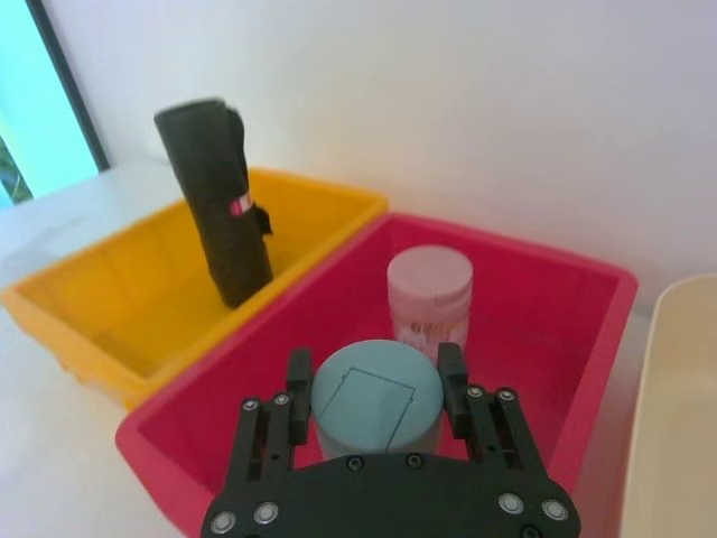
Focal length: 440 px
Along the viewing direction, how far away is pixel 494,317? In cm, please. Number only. 32.1
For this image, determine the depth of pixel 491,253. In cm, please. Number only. 29.8
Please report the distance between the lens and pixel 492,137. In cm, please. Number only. 33.5
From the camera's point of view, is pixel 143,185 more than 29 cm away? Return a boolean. True
